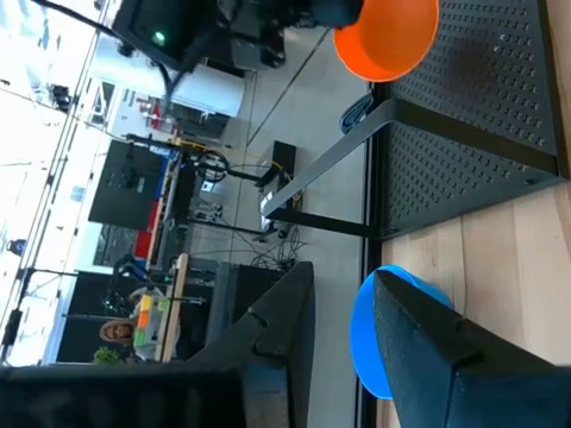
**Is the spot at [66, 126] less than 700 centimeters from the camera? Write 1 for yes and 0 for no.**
1

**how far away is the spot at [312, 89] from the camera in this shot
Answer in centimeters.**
340.6 centimeters

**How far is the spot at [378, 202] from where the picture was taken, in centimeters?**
47.8 centimeters

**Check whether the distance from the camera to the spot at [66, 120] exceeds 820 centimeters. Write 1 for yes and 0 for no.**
0

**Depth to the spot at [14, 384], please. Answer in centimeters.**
3.7 centimeters

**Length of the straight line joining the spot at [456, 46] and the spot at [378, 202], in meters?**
0.194 meters

